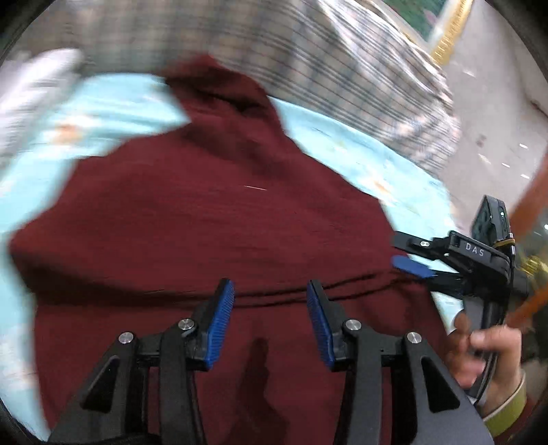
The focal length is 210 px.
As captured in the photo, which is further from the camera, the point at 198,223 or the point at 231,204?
the point at 231,204

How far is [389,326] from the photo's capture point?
7.18 inches

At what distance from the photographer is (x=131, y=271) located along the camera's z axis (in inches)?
4.76

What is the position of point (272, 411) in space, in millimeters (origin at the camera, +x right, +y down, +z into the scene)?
(2, 124, 105)

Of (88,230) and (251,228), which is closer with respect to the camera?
(88,230)

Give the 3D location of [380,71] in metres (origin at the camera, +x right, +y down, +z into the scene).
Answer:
(0.280, -0.402, 0.366)

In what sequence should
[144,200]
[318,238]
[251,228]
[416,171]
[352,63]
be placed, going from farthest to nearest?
[416,171] > [352,63] > [318,238] > [251,228] > [144,200]

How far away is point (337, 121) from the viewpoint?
1.343 ft

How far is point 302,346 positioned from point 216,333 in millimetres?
92

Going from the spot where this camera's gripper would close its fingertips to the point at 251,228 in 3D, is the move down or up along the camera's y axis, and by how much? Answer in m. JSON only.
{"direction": "up", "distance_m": 0.036}

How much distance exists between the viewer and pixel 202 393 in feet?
0.329

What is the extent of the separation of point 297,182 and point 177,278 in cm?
18.9

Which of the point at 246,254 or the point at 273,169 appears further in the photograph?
the point at 273,169

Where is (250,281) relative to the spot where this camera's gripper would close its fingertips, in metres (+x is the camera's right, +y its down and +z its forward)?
(-0.014, 0.005, 0.027)

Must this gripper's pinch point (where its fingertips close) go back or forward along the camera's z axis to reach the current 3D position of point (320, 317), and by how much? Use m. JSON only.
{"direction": "back", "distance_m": 0.046}

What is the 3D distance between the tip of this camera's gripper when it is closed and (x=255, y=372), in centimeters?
6.4

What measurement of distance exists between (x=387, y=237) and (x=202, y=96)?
1.159ft

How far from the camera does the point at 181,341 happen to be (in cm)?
6.5

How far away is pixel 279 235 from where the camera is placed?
0.662 ft

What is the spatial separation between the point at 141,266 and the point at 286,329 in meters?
0.116

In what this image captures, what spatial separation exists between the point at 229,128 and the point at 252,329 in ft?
0.790

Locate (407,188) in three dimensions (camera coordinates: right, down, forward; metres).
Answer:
(0.350, -0.107, 0.447)

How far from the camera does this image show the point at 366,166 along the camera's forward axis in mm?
394

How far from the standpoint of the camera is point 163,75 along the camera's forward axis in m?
0.261

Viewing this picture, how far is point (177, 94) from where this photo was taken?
0.839ft

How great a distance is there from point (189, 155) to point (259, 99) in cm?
17.2

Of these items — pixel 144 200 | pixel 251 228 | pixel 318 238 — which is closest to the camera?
pixel 144 200
